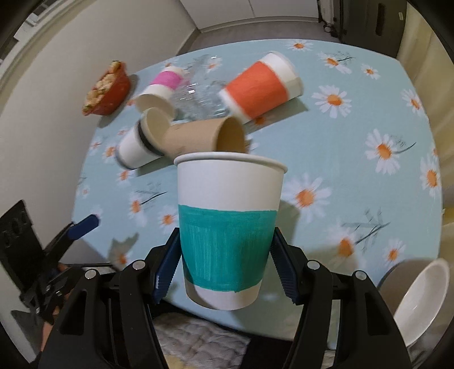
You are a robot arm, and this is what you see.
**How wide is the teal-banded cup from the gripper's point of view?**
0.054 m

